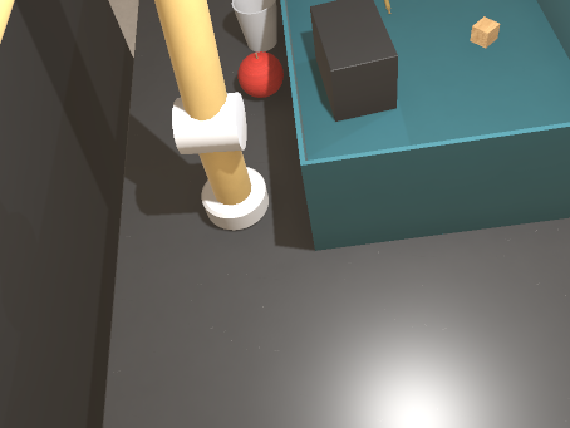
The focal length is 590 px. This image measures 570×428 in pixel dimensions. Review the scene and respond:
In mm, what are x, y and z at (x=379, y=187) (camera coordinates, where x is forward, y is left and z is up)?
(646, -102, 29)

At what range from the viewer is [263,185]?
2.528ft

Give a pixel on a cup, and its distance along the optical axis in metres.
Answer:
(259,23), 0.914 metres

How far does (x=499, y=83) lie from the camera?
0.86 meters

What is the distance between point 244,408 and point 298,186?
11.85 inches

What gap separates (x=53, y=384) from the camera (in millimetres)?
703

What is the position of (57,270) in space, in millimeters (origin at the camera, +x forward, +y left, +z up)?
(756, 296, -73)

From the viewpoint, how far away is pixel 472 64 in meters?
0.89

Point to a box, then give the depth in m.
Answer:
(354, 57), 0.785 m

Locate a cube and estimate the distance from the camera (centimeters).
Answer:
(485, 32), 88.2 centimeters

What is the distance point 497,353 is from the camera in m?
0.65

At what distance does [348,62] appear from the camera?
2.563 ft

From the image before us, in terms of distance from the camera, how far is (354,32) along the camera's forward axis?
81.4cm

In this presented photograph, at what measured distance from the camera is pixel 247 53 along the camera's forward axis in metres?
0.97

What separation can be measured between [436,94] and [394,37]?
0.14 meters
